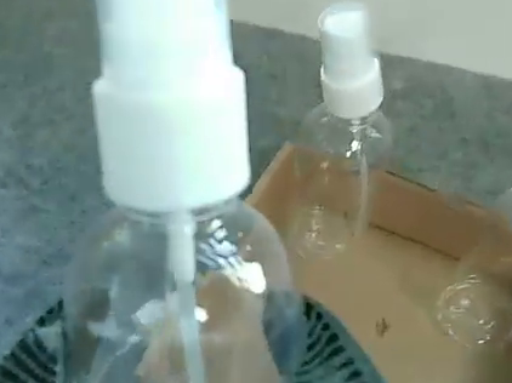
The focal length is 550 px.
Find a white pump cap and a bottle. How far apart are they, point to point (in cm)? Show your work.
White pump cap: pixel (351, 75), depth ≈ 19.8 cm
Bottle: pixel (183, 309), depth ≈ 9.2 cm
Difference across the image ≈ 8.6 cm
Depth difference = 19.8 − 9.2 = 10.6 cm
Total distance = √(difference across the image² + depth difference²) = √(8.6² + 10.6²) = 13.6 cm
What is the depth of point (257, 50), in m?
0.402
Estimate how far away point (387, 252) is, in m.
0.293
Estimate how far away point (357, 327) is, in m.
0.271
